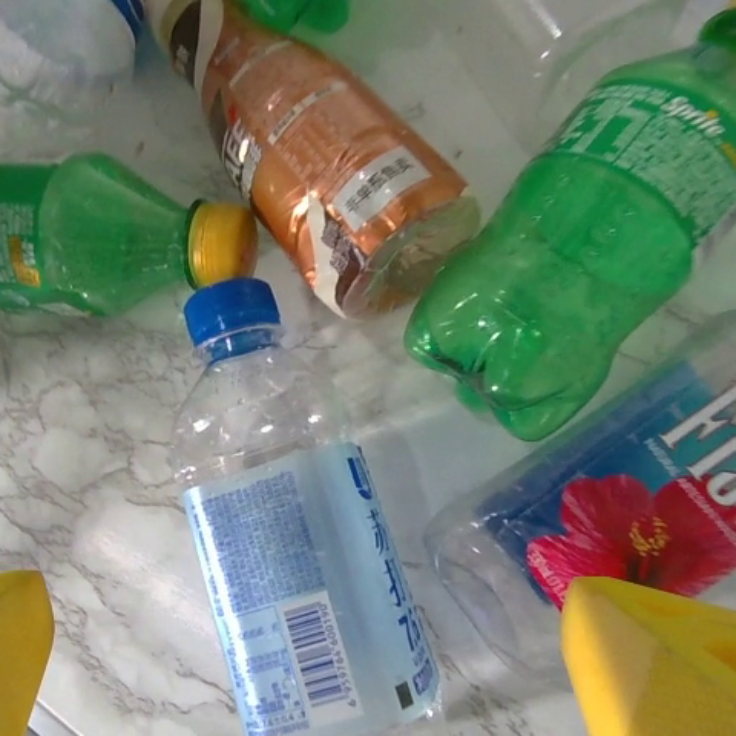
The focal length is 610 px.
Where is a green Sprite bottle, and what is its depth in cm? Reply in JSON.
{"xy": [597, 200], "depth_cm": 16.7}
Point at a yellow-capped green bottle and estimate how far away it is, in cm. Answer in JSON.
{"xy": [28, 232], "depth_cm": 19.9}
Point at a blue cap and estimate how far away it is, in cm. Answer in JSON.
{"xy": [232, 312], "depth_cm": 19.9}
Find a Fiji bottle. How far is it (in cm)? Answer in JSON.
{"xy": [626, 506], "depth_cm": 15.7}
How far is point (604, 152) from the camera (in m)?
0.167
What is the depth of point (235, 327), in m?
0.197
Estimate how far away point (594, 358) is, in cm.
17.3
